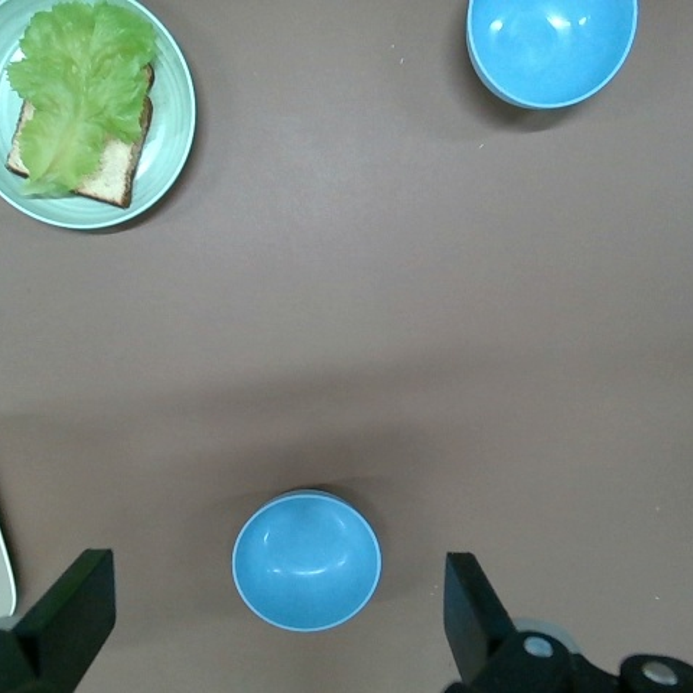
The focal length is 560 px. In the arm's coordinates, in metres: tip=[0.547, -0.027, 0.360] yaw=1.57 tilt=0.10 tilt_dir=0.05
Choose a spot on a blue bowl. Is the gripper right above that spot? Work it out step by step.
Blue bowl: at (305, 555)
Where the gripper would land: (304, 348)
Offset right in the image ~ -0.003 m
Offset up in the image ~ -0.202 m
Image right, in the arm's axes = (cos(yaw), sin(yaw)) = (cos(1.57), sin(1.57)) = (0.001, 1.000)
Image up, in the arm's axes = (-sin(yaw), cos(yaw)) = (-1.000, 0.001)
Move = offset right * image right + offset up * image up = -0.003 * (0.001, 1.000) + (-0.202) * (-1.000, 0.001) = (0.202, -0.003) m
Goal = tip + move = (0.547, -0.027) + (0.202, -0.003) = (0.749, -0.030) m
Distance to move = sqrt(0.202**2 + (-0.003)**2) = 0.202 m
Lined up (within 0.02 m)? 0.202 >= 0.02, so no
